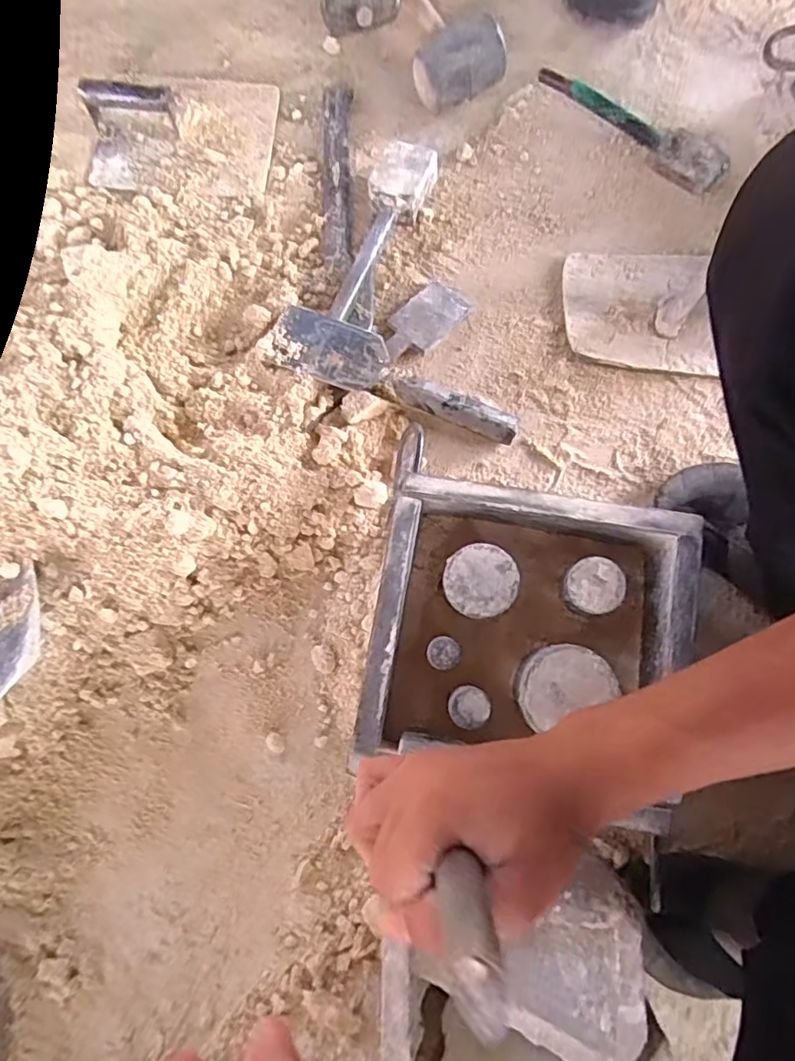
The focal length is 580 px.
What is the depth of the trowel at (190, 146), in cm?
67.2
